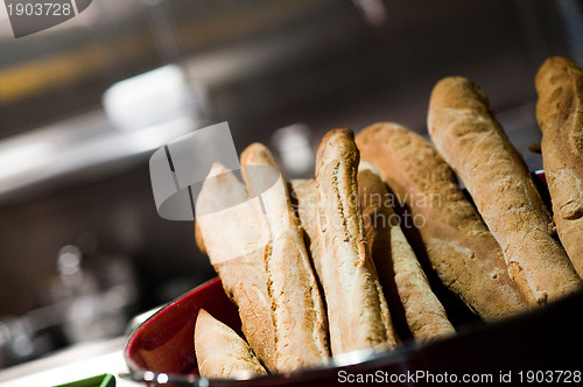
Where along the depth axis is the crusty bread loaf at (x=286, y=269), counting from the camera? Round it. 76 cm.
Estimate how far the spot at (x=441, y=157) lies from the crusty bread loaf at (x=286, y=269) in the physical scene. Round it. 28 cm.
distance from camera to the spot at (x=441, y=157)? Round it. 91 cm.
